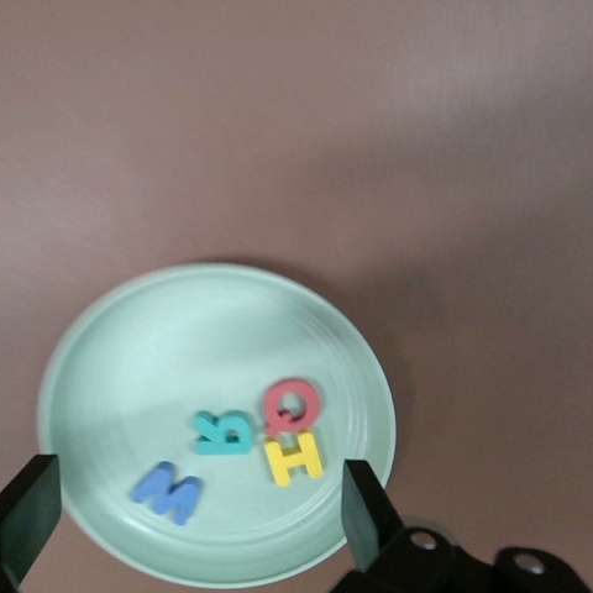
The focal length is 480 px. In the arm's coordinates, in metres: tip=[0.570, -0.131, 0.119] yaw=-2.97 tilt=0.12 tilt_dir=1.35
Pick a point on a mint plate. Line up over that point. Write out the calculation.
Mint plate: pixel (117, 371)
Going straight down, the gripper lands at: (223, 367)
Gap right in the image ~ -0.063 m
Gap up in the image ~ -0.001 m
Image right, in the arm's axes = (cos(yaw), sin(yaw)) = (cos(-2.97), sin(-2.97)) = (-0.985, -0.171)
Image up, in the arm's axes = (-sin(yaw), cos(yaw)) = (0.171, -0.985)
Move = gap right * image right + gap up * image up = -0.063 * (-0.985, -0.171) + (-0.001) * (0.171, -0.985) = (0.062, 0.012) m
Target = tip + move = (0.570, -0.131) + (0.062, 0.012) = (0.632, -0.119) m
Length of the move = sqrt(0.062**2 + 0.012**2) = 0.063 m
Lined up to begin with (within 0.02 m)? 0.063 >= 0.02, so no
